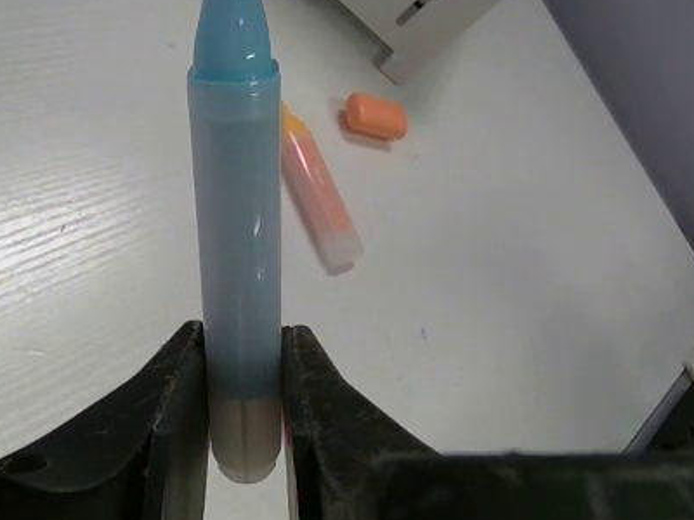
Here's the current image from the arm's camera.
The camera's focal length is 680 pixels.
Out of the surface at (221, 245) and the surface at (188, 290), the one further from the camera is the surface at (188, 290).
The surface at (325, 181) appears at a camera distance of 37.5 centimetres.
Looking through the camera, the surface at (642, 314) is about 55.4 centimetres away.
Looking through the camera, the surface at (472, 285) is about 43.9 centimetres away.
Of the surface at (349, 302) and the surface at (21, 293), the camera is farther from the surface at (349, 302).
The vector from the surface at (221, 245) to the surface at (472, 285) has a length of 34.3 centimetres.
